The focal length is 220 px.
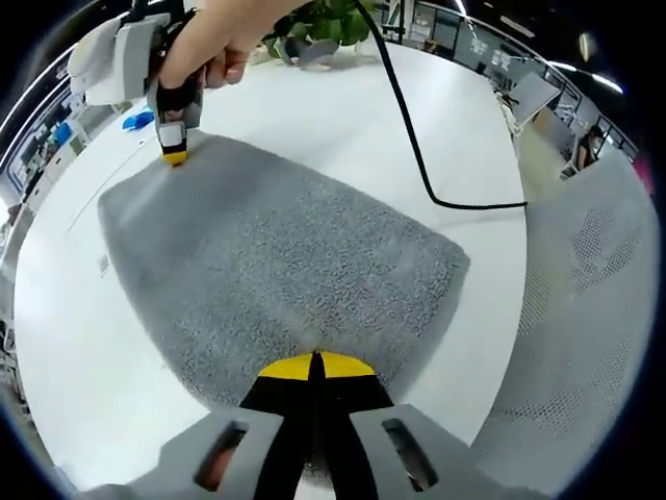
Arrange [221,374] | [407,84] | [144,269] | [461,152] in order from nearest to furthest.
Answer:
[221,374], [144,269], [461,152], [407,84]

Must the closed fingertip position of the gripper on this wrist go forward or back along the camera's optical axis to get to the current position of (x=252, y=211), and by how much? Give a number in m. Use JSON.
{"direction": "forward", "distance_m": 0.030}

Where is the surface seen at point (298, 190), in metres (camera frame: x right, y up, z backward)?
(-0.021, 0.049, -0.165)

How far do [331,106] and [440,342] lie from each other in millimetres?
316

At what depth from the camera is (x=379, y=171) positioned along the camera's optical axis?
0.197 m

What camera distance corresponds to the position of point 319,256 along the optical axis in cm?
13.5

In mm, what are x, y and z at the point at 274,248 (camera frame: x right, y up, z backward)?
(-32, 3, -139)

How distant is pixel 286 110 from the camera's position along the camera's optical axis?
264 mm

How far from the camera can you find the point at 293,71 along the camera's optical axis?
0.388 m

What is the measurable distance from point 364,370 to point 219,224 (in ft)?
0.446

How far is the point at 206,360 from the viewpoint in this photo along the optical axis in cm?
10.4

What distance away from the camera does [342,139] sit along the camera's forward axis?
0.734 ft

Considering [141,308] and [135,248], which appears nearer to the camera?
[141,308]

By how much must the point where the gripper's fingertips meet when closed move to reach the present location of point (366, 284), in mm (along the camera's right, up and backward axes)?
(27, 32, -1)

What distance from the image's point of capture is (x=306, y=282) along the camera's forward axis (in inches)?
5.02

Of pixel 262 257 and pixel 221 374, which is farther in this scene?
pixel 262 257

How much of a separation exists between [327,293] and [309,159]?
0.456 ft

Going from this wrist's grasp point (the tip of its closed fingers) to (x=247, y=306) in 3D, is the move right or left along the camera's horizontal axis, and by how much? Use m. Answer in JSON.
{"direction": "left", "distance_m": 0.043}

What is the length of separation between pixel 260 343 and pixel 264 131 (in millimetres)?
237

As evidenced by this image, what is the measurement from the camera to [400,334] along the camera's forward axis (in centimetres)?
11.1

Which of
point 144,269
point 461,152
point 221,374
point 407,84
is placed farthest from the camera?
point 407,84

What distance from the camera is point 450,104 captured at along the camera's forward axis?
0.321m

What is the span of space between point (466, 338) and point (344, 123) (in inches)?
10.36

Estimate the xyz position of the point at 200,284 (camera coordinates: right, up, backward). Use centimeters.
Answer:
(-8.1, -2.0, -12.6)

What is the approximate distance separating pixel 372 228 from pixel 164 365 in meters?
0.174

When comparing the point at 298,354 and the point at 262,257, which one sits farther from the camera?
the point at 262,257

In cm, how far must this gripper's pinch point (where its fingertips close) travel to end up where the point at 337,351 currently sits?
1.8
